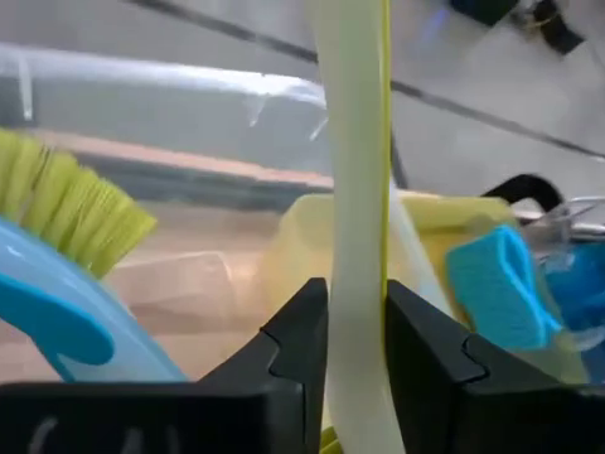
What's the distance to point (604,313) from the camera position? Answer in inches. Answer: around 14.1 inches
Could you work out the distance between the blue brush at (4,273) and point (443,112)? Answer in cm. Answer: around 244.3 centimetres
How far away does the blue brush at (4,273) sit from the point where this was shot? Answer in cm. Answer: around 10.5 centimetres
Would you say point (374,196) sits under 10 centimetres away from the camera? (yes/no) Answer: yes
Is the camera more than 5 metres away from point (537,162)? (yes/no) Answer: no
